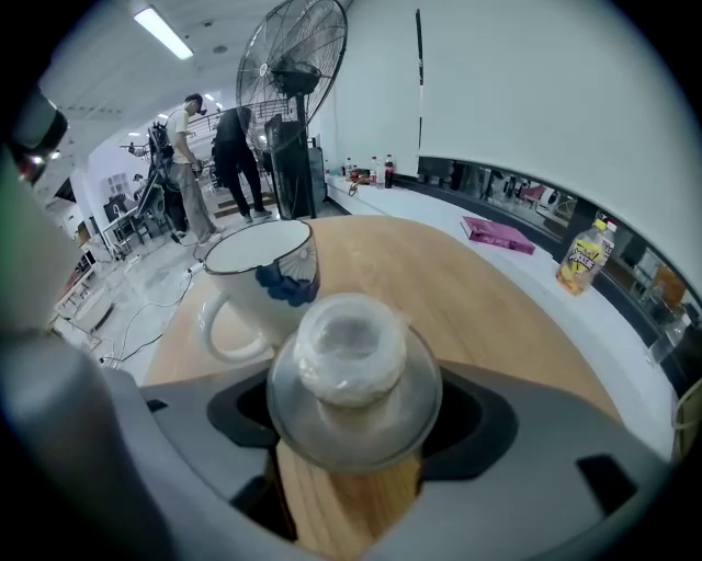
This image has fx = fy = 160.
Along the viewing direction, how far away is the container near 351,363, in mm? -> ~65 mm
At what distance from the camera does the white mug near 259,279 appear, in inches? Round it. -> ~3 in
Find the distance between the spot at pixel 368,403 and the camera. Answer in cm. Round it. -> ~6 cm
